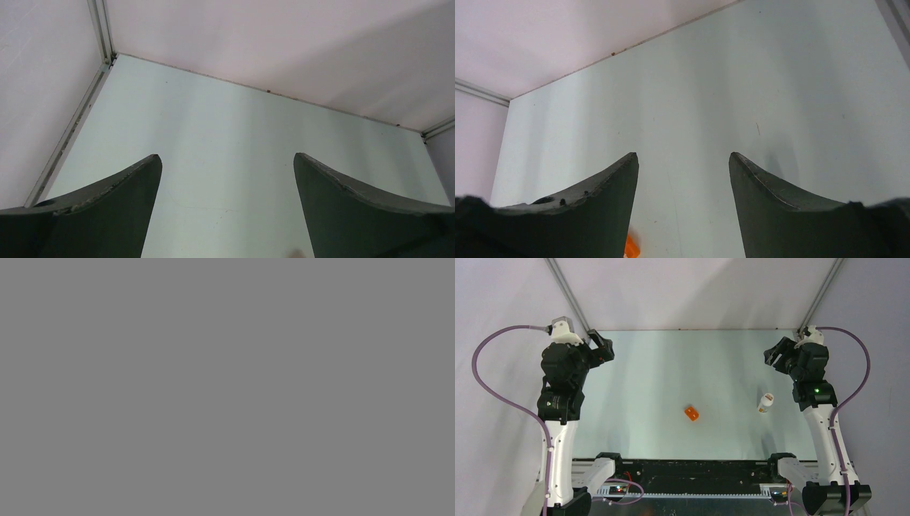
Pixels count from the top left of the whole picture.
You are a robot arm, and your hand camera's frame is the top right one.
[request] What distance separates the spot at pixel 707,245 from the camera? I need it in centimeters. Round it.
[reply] That's 42cm.
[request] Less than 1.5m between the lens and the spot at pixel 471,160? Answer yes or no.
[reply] Yes.
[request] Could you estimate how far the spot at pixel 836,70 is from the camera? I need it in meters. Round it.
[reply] Somewhere near 0.41m.
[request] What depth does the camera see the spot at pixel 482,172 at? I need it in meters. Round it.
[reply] Depth: 0.78m.
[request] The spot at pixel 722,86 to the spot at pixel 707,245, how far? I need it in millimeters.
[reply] They're about 315mm apart.
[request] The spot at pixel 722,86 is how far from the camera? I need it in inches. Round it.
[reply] Close to 20in.
